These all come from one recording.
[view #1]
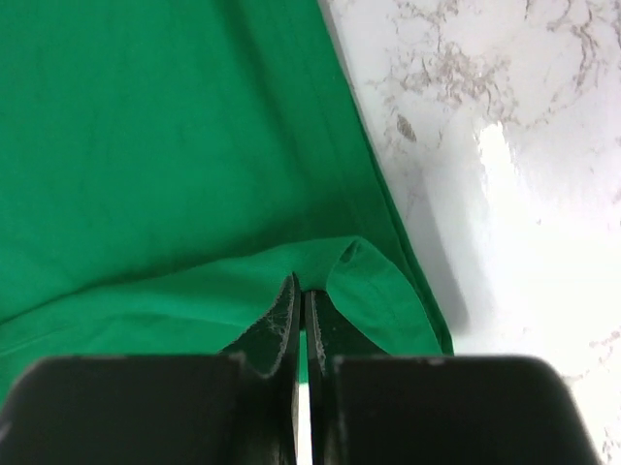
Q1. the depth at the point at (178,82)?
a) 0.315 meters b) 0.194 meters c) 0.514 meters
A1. b)

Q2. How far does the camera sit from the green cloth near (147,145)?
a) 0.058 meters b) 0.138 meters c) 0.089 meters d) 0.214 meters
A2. d)

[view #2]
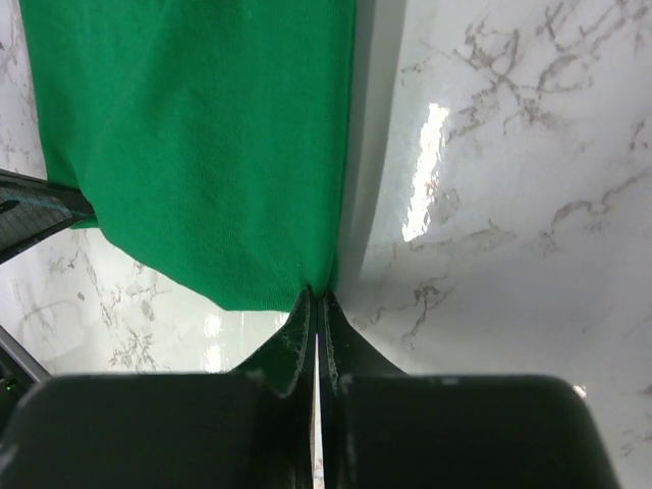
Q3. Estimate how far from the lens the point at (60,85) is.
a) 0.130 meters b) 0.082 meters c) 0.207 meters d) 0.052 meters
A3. c)

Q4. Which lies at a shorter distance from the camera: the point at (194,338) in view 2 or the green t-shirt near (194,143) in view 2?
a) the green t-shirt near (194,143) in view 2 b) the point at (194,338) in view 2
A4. a)

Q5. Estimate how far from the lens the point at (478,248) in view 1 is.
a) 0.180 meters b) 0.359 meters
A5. a)

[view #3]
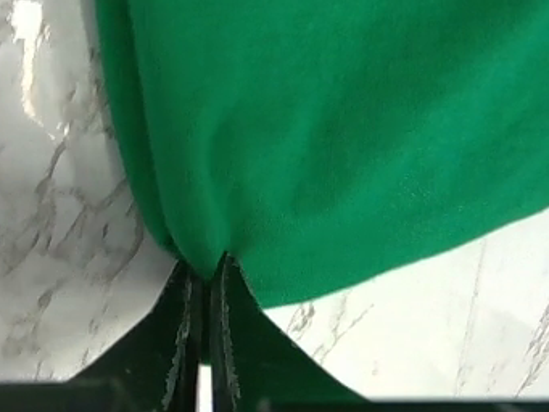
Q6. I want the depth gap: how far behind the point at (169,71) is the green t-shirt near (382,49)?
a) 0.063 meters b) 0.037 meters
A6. b)

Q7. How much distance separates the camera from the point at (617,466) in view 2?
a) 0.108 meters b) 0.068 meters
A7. a)

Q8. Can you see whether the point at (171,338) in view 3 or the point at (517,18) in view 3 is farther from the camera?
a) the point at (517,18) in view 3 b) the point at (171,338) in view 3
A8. a)

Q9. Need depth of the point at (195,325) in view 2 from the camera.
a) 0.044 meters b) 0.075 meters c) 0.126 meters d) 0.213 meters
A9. d)

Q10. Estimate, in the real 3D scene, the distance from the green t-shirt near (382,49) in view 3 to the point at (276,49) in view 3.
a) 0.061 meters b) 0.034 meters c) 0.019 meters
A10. b)

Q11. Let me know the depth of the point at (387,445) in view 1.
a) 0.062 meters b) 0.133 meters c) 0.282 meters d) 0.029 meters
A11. d)

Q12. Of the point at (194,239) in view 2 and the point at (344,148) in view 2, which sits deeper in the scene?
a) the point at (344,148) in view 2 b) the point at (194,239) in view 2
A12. b)

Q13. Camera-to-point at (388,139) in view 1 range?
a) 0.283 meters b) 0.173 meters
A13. b)

